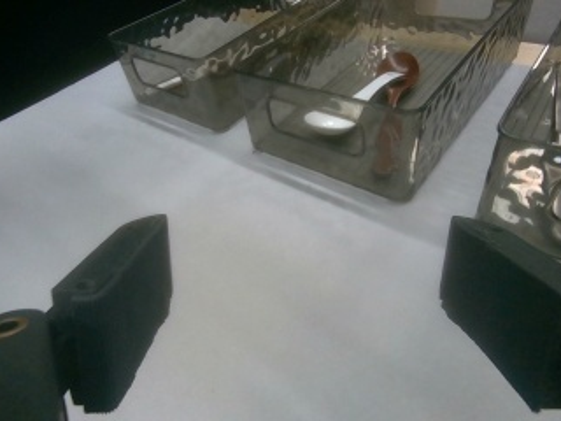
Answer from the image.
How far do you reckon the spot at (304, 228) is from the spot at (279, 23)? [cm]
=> 22.5 cm
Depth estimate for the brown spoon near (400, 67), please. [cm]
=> 37.5 cm
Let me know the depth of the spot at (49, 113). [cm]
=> 45.7 cm
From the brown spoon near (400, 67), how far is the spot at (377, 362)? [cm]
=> 28.9 cm
